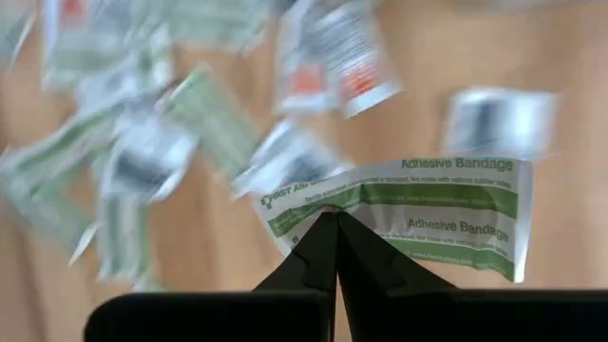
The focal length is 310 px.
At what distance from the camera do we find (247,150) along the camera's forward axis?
204mm

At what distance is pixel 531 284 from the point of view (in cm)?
20.2

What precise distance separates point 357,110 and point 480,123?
0.078 m

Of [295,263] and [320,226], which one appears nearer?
[295,263]

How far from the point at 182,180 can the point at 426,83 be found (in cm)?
17.2

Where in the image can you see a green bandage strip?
(418, 214)

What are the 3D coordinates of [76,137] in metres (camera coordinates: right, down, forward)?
(-0.160, -0.023, 0.207)

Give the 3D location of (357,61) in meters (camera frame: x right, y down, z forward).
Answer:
(0.030, -0.070, 0.196)

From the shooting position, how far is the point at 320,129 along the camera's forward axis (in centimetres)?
20.1

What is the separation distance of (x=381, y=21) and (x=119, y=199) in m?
0.211

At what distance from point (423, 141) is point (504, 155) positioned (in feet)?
0.172

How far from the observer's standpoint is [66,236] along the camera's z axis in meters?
0.214

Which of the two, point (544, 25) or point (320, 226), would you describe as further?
point (544, 25)

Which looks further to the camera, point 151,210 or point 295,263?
point 151,210

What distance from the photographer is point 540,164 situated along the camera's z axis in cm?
19.5

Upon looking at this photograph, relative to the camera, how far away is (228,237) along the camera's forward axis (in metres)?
0.210

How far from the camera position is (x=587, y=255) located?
0.199 metres

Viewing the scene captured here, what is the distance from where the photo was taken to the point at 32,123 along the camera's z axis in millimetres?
208
